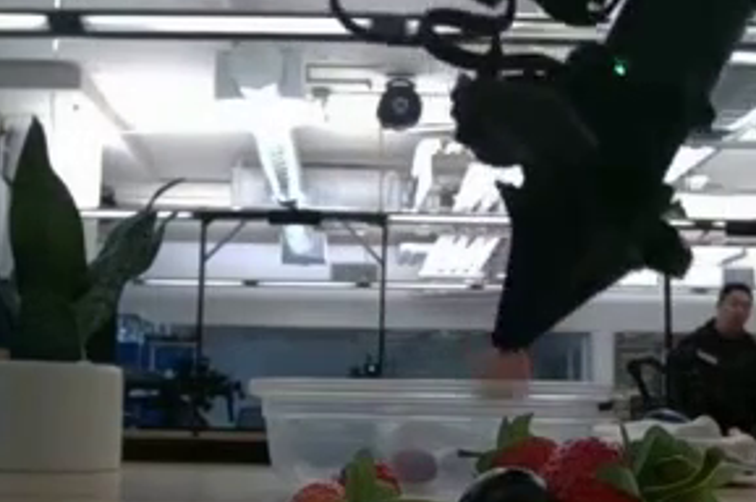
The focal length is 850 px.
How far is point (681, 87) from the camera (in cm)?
37.7
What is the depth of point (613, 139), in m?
0.39
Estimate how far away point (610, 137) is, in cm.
38.9
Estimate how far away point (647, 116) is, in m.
0.39
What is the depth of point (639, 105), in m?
0.39
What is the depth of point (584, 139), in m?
0.34
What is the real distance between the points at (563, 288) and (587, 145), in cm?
8.4
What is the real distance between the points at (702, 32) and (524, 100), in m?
0.11
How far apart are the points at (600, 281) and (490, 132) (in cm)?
11.0
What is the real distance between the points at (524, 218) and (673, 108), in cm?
8.2
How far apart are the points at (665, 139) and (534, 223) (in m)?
0.07
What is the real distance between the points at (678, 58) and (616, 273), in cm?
10.2
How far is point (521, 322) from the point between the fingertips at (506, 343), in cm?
1.7
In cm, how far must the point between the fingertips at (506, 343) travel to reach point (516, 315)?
1.8
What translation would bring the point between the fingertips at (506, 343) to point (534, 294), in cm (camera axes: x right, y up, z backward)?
1.0, 2.4, 1.8
